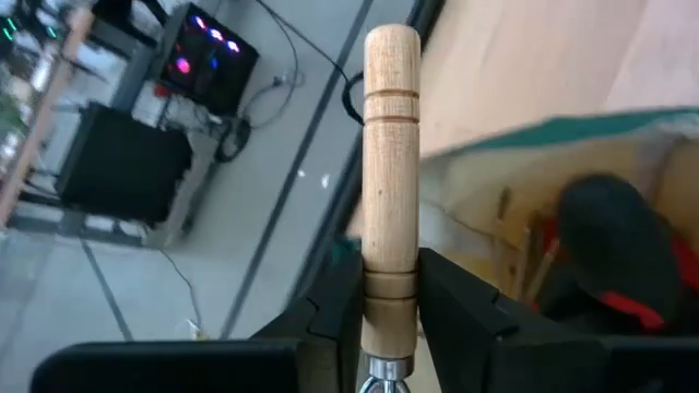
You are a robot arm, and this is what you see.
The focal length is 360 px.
Q1. The handle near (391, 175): nearer than 60 millimeters to the end effector's fingertips? Answer yes or no.
A1. Yes

